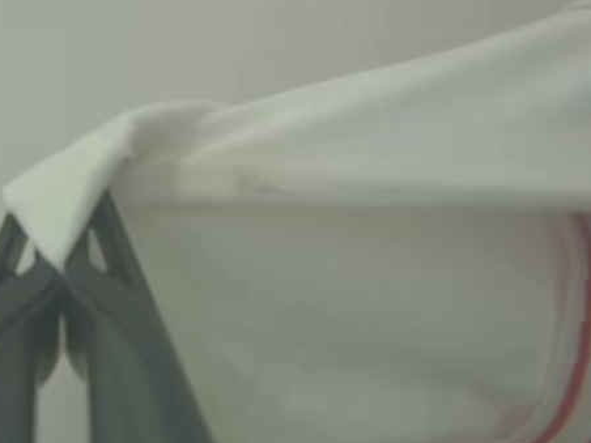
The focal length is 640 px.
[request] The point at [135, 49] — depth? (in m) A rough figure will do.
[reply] 0.35 m
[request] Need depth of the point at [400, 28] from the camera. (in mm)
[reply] 357 mm
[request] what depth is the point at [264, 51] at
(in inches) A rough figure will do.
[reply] 14 in
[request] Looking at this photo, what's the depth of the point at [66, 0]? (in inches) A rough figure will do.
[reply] 14 in
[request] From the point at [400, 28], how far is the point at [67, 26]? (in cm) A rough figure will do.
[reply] 18 cm
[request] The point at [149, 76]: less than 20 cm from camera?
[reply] No
